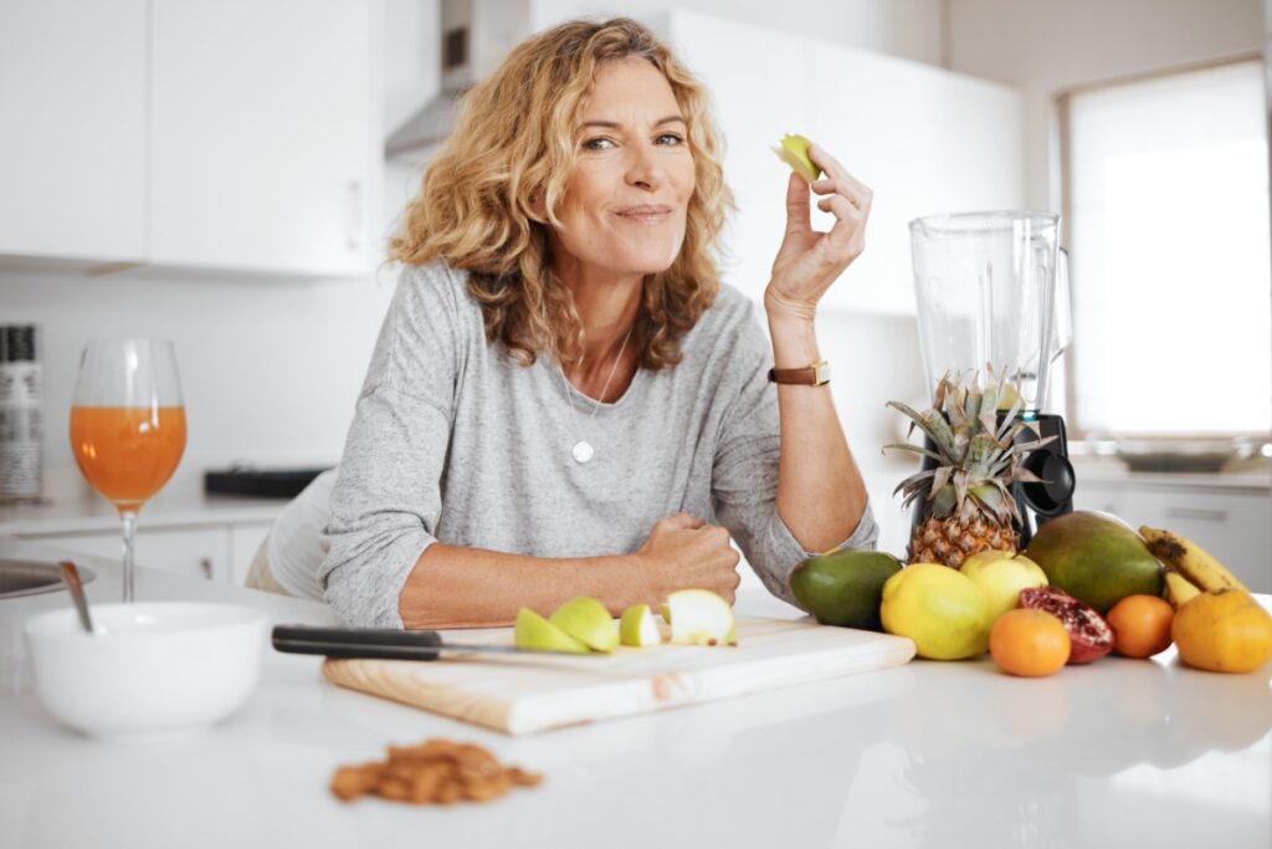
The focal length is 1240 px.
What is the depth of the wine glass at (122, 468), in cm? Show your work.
Edges: (127, 339), (127, 601)
Actual size parallel to the image plane: about 22.4 cm
Size in the image = 601 - 339 = 262 px
Depth = focal length * actual size / size in the image = 1240 * 22.4 / 262 = 106.0 cm
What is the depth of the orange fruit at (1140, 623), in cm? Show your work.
Edges: (1106, 617), (1173, 617)
Actual size parallel to the image plane: about 5.6 cm
Size in the image = 1173 - 1106 = 67 px
Depth = focal length * actual size / size in the image = 1240 * 5.6 / 67 = 103.6 cm
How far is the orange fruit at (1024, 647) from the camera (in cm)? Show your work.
Edges: (988, 643), (1071, 643)
Actual size parallel to the image plane: about 6.4 cm
Size in the image = 1071 - 988 = 83 px
Depth = focal length * actual size / size in the image = 1240 * 6.4 / 83 = 95.6 cm
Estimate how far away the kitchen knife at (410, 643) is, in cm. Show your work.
Edges: (271, 639), (586, 653)
Actual size parallel to the image plane: about 23.0 cm
Size in the image = sqrt((586 - 271)^2 + (653 - 639)^2) = 315 px
Depth = focal length * actual size / size in the image = 1240 * 23.0 / 315 = 90.5 cm
